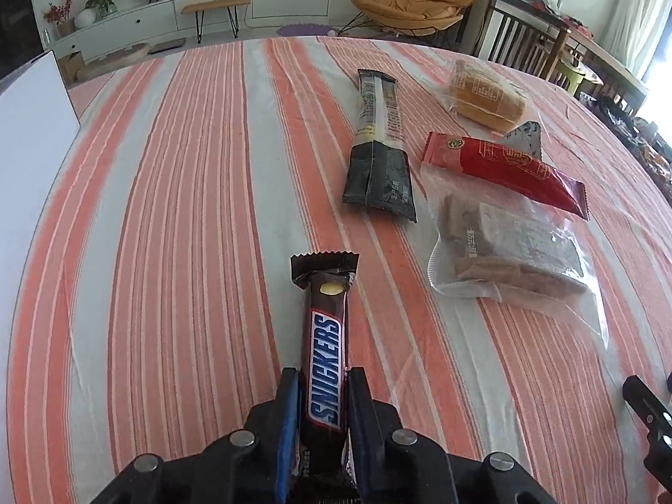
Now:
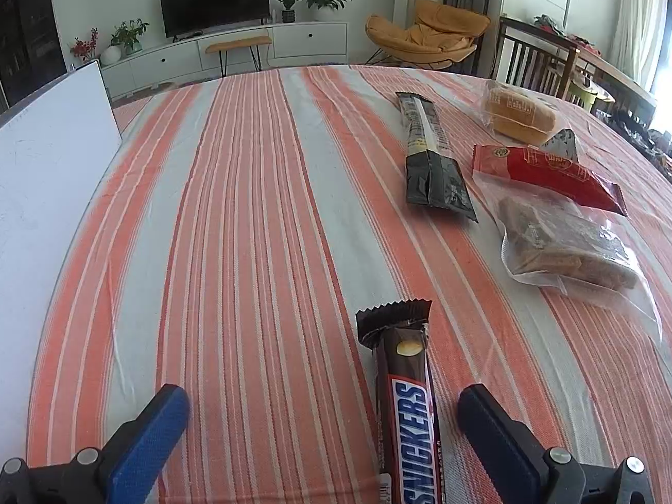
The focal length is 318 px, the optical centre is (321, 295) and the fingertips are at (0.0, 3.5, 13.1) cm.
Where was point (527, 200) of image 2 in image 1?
[474, 198]
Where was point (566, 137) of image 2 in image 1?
[531, 130]
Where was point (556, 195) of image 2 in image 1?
[510, 193]
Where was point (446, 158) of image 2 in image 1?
[393, 150]
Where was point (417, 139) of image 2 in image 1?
[367, 127]
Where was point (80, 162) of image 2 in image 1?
[35, 161]
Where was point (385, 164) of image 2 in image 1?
[330, 154]
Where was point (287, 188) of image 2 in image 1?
[228, 182]
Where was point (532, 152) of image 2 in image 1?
[489, 145]
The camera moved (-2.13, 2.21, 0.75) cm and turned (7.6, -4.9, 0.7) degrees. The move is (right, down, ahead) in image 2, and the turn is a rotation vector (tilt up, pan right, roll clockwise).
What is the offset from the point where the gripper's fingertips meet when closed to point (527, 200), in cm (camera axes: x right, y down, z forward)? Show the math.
Match in image 1: (474, 198)
Lens distortion: too large to triangulate
Depth by eye ≈ 16.8 cm
Right of the camera ≈ 13.4 cm
Down from the camera ≈ -6.2 cm
Offset = (right, down, depth) - fingertips = (13.4, -6.2, 16.8) - (0.0, 3.5, 13.1) = (13.4, -9.7, 3.7) cm
Between the fingers? no
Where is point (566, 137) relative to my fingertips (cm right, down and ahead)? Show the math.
Match in image 1: (531, 130)
Lens distortion: too large to triangulate
Depth by eye ≈ 17.3 cm
Right of the camera ≈ 19.7 cm
Down from the camera ≈ -12.7 cm
Offset = (right, down, depth) - fingertips = (19.7, -12.7, 17.3) - (0.0, 3.5, 13.1) = (19.7, -16.2, 4.2) cm
Between the fingers? no
